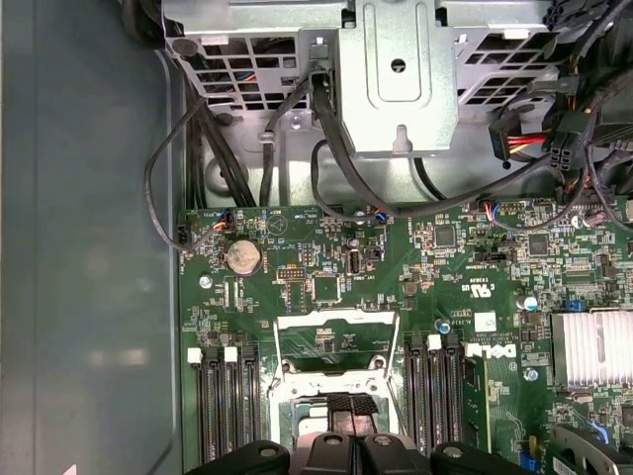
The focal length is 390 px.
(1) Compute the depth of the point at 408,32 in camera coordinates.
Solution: Roughly 16.1 centimetres.
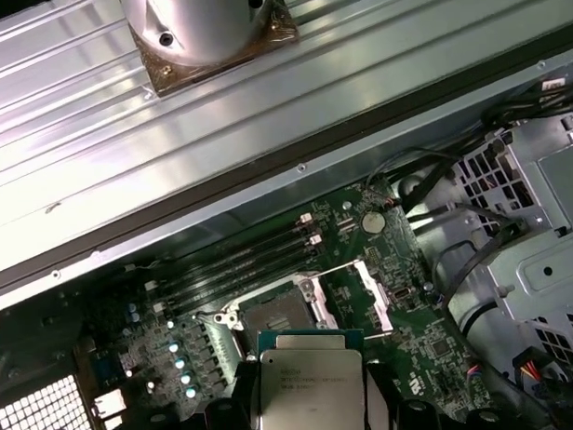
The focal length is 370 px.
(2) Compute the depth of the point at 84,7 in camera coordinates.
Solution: Roughly 40.1 centimetres.
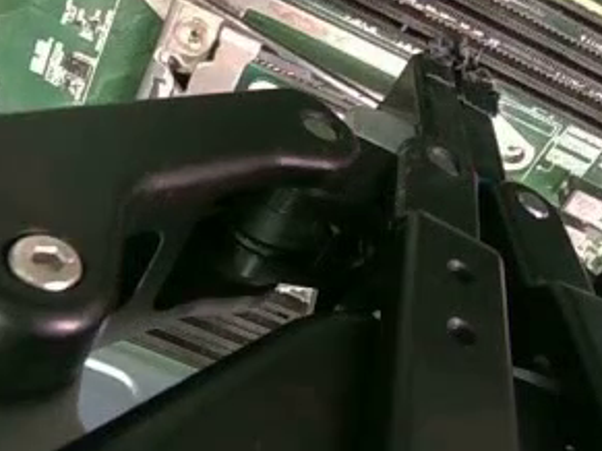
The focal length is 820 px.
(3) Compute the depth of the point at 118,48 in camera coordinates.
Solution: Roughly 19.8 centimetres.
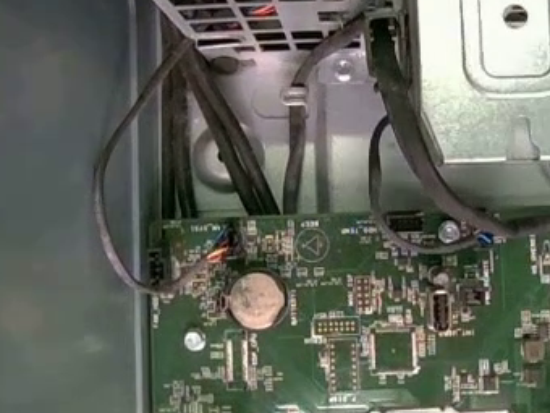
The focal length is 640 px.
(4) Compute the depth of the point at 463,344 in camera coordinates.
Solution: Roughly 22.8 centimetres.
